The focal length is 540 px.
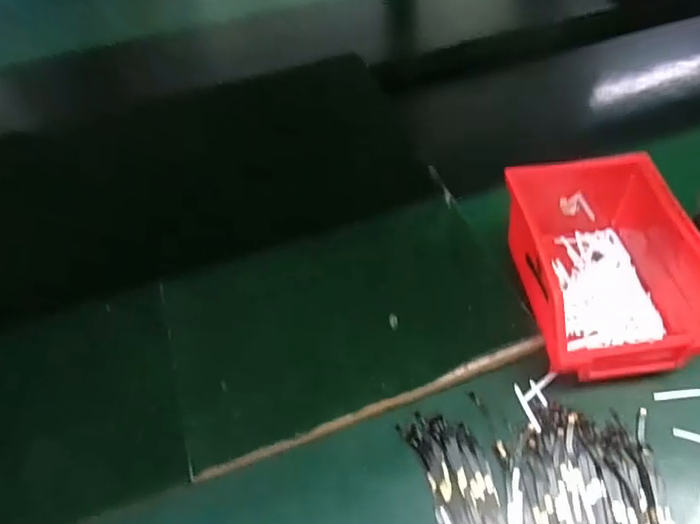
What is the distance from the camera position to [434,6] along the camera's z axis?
1.563 metres

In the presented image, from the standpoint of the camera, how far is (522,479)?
309 millimetres

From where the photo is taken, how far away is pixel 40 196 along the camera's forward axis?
32.75 inches

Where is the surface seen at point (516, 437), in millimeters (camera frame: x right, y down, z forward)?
(103, 109, 325)

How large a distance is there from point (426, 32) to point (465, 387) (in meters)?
1.463

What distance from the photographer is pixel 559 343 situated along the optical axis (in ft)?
1.024

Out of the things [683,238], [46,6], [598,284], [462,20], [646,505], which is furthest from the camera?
[462,20]

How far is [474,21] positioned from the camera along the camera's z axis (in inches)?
61.72

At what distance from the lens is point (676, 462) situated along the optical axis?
0.307 m

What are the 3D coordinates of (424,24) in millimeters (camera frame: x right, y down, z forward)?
(223, -705, 1577)

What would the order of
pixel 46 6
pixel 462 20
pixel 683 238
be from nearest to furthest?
pixel 683 238, pixel 46 6, pixel 462 20

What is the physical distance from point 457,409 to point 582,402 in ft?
0.266

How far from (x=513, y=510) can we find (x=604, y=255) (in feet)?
0.671

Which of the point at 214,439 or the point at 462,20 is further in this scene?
the point at 462,20

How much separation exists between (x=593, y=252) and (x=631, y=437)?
0.144 metres

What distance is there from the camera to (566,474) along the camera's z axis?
1.005 ft

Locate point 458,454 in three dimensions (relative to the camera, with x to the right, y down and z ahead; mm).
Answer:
(66, 117, 323)

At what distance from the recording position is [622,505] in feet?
0.960

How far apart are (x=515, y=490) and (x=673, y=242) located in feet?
0.628

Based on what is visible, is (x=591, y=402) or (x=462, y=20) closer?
(x=591, y=402)

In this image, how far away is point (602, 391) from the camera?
341 millimetres

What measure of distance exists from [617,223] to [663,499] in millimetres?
204

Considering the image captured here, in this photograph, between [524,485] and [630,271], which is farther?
[630,271]
